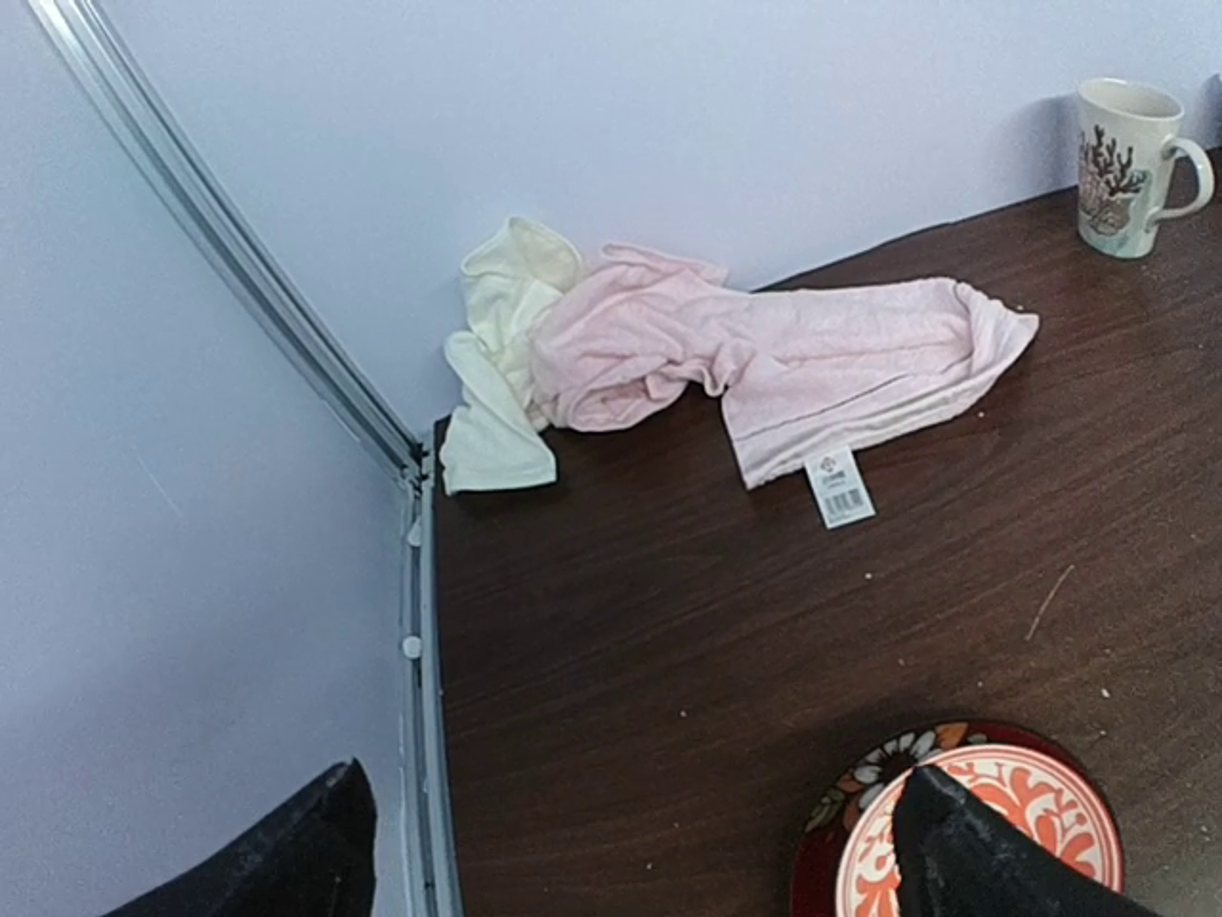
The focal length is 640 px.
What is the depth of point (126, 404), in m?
0.278
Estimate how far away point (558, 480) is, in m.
0.474
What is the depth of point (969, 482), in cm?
36.0
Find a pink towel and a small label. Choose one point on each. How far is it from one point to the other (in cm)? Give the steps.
Pink towel: at (816, 371), depth ≈ 42.3 cm
Small label: at (837, 486), depth ≈ 38.8 cm
Gap across the image ≈ 7.8 cm
Depth gap = 42.3 - 38.8 = 3.5 cm
Distance = √(gap across the image² + depth gap²) = √(7.8² + 3.5²) = 8.5 cm
